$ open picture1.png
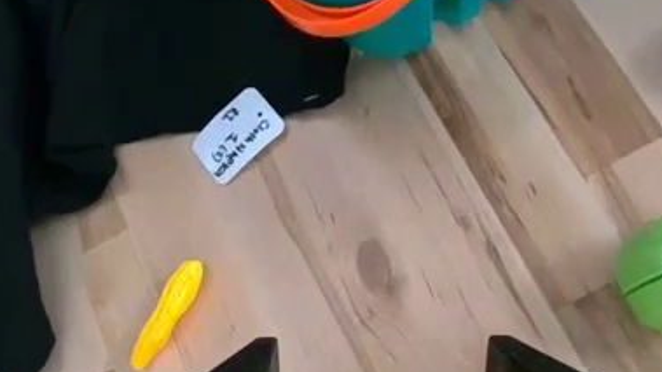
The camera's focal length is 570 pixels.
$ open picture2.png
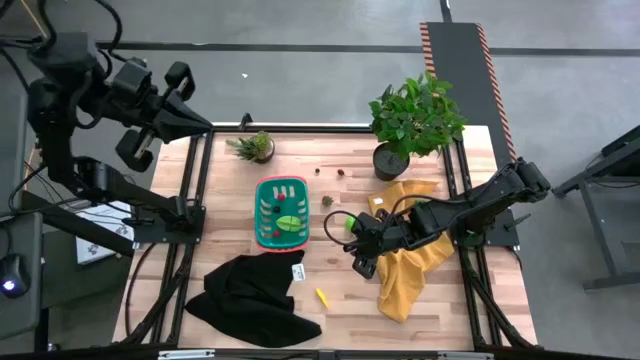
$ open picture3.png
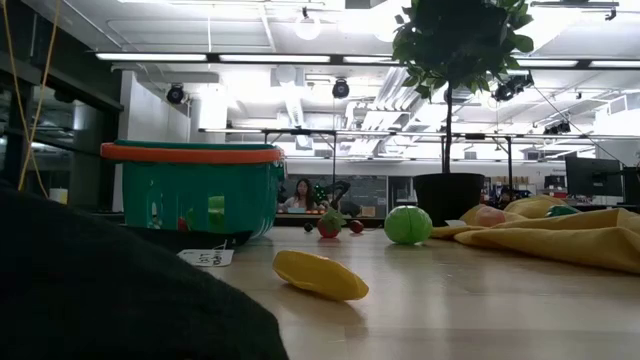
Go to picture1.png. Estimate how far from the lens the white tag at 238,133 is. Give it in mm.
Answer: 316
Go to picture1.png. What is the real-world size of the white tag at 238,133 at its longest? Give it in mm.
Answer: 52
